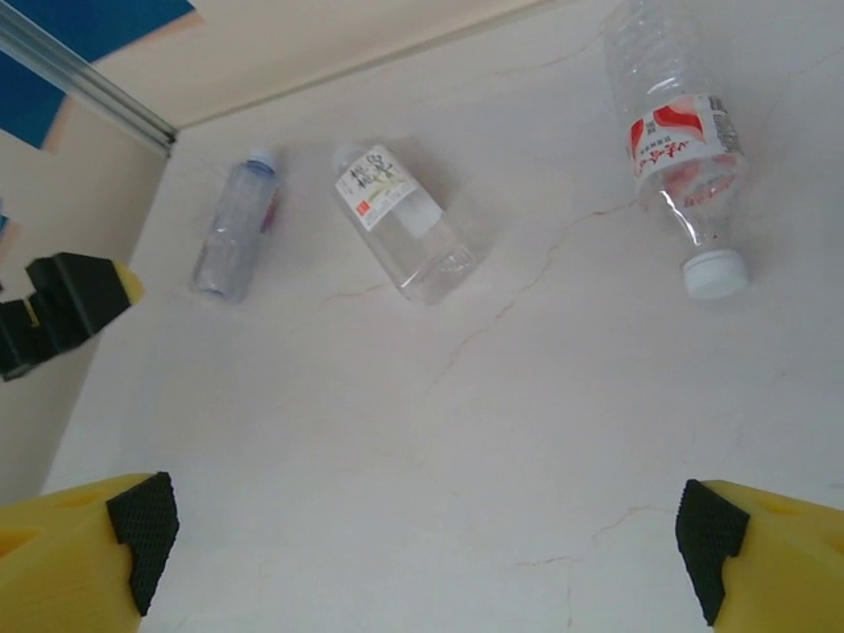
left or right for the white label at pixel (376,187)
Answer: Left, that's it.
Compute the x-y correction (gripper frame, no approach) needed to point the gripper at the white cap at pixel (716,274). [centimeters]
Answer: It's 16.4 centimeters to the right and 3.7 centimeters down.
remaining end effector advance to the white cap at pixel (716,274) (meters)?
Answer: 0.203 meters.
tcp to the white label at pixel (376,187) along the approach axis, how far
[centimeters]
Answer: Estimated 38.4 centimeters.
